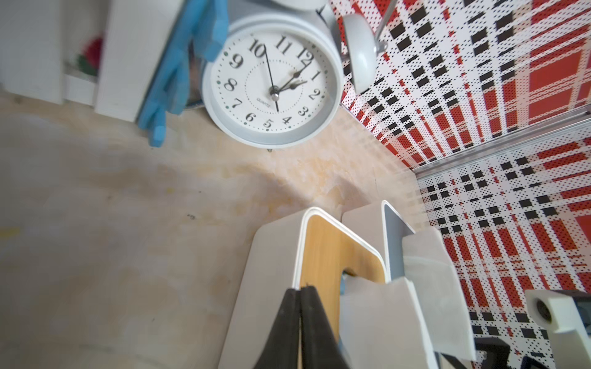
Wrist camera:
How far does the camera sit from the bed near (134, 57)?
4in
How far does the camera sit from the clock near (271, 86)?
6in
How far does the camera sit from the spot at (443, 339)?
9in
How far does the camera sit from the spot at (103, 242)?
4in
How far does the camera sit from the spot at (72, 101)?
5in
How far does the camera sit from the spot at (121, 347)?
4in
